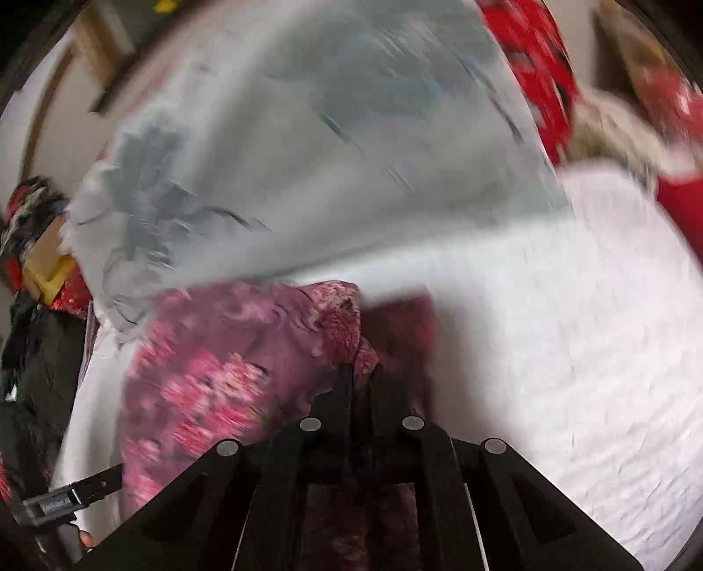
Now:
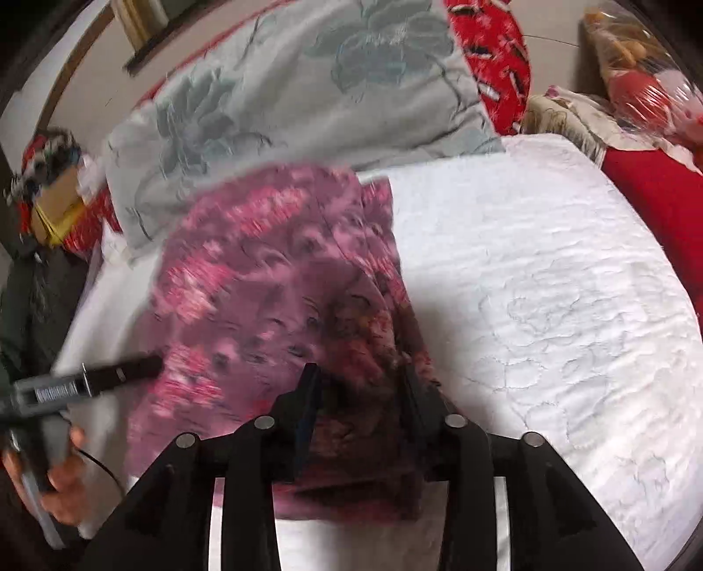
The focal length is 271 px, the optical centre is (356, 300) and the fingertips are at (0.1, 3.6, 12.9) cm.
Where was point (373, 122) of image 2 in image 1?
[392, 179]
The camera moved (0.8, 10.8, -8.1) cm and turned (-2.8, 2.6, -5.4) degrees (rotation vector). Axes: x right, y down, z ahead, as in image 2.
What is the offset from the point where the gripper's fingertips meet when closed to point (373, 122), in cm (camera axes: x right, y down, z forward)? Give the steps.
Match in image 1: (392, 179)
Lens distortion: too large to triangulate
Estimated depth ≈ 25.6 cm
Right of the camera ≈ 1.9 cm
Down from the camera ≈ -20.1 cm
Offset = (right, down, depth) − fingertips = (1.9, -20.1, 25.6) − (0.1, 3.6, 12.9) = (1.8, -23.7, 12.7) cm
Between the fingers? no
